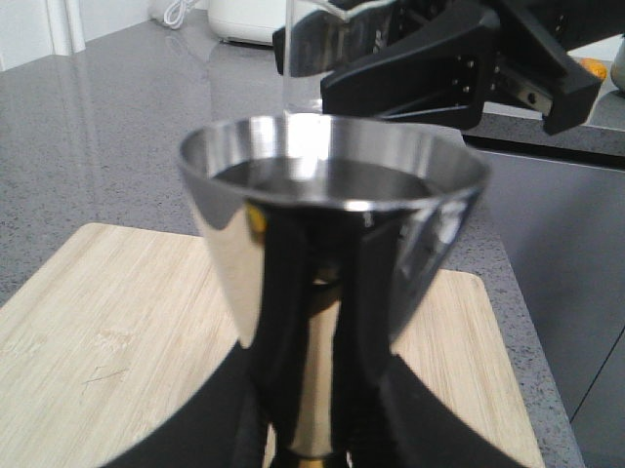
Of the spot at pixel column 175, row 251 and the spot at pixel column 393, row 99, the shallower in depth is the spot at pixel column 393, row 99.
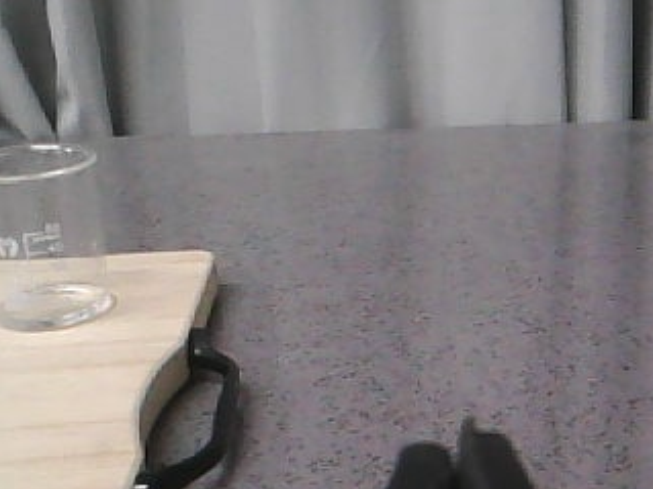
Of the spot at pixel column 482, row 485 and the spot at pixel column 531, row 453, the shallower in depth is the spot at pixel column 482, row 485.
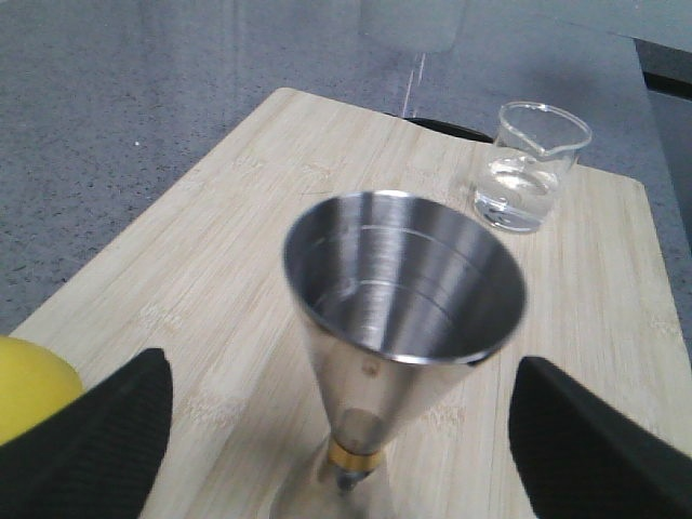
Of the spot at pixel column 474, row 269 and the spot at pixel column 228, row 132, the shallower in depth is the spot at pixel column 474, row 269.
